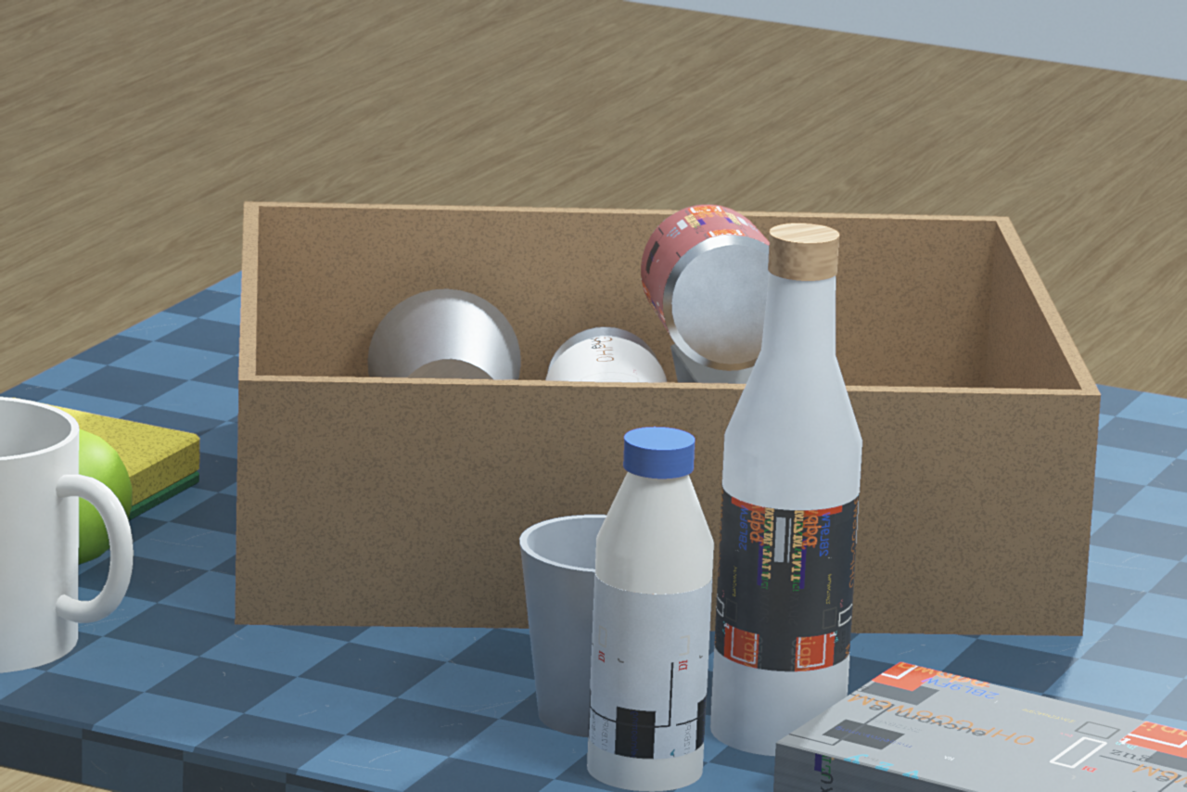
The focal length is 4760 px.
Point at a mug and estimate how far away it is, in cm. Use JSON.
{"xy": [48, 536], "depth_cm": 214.7}
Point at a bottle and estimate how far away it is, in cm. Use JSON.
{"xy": [651, 621], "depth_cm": 202.6}
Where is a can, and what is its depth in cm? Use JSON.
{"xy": [709, 285], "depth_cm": 227.9}
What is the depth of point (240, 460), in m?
2.197
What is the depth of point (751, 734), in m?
2.093
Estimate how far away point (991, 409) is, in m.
2.211
